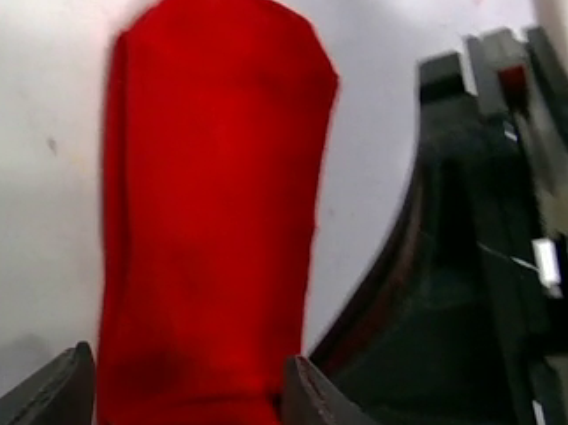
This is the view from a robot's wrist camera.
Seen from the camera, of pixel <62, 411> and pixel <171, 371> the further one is pixel <171, 371>.
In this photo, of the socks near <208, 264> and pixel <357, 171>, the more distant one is pixel <357, 171>.
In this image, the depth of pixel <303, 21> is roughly 21.0 centimeters.
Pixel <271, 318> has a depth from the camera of 21.6 centimeters.
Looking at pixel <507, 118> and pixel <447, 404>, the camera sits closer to pixel <507, 118>.
